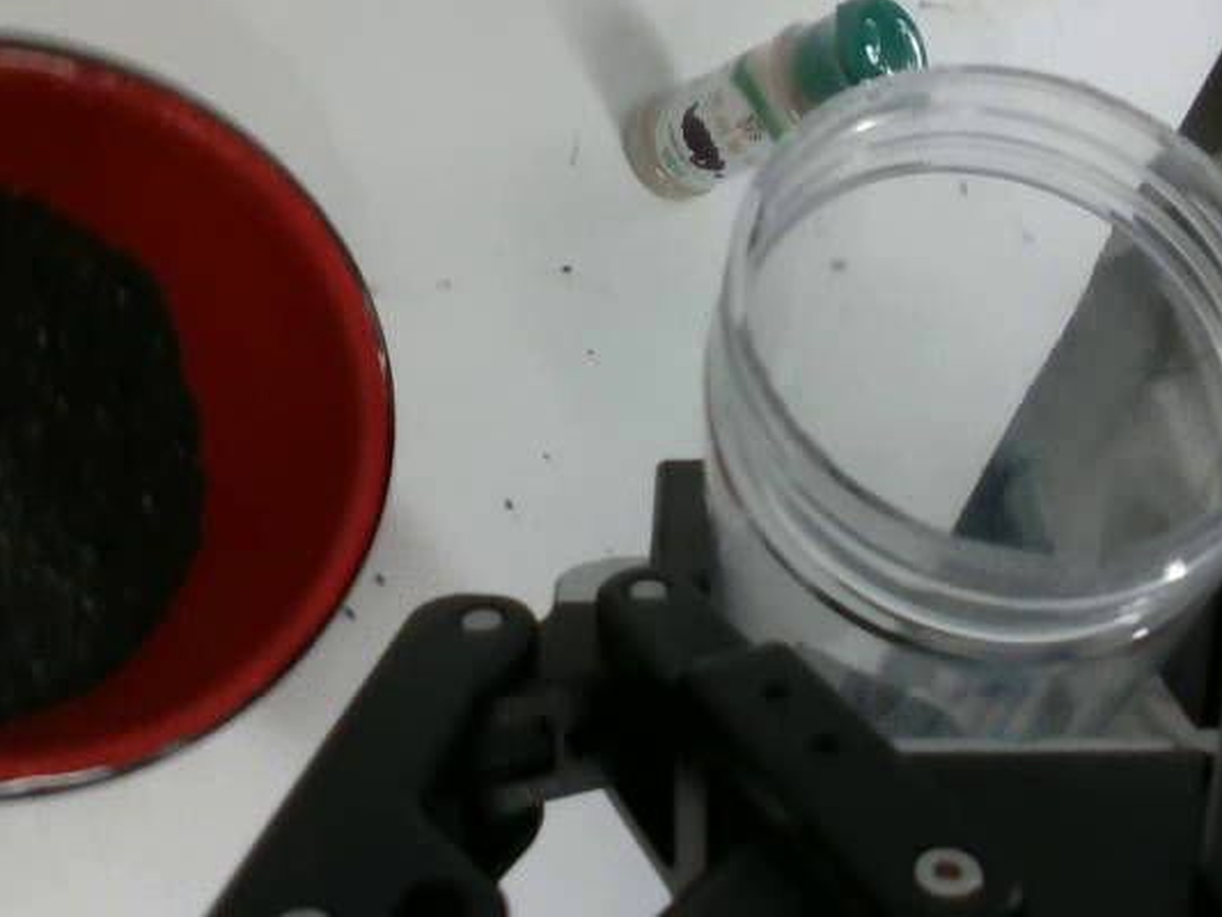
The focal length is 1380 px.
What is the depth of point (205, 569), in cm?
33.1
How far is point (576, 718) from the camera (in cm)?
13.9
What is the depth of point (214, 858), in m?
0.34
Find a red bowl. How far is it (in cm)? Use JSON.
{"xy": [338, 507], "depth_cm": 32.0}
